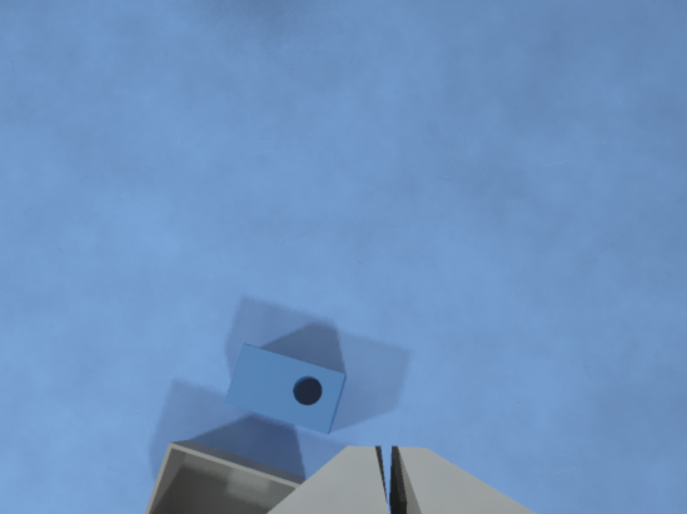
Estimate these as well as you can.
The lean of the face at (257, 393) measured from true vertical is 90 deg.
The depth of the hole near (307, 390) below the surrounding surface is 3 cm.
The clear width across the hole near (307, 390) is 2 cm.
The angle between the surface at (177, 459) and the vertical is 0 deg.
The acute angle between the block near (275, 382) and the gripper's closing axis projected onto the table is 16 deg.
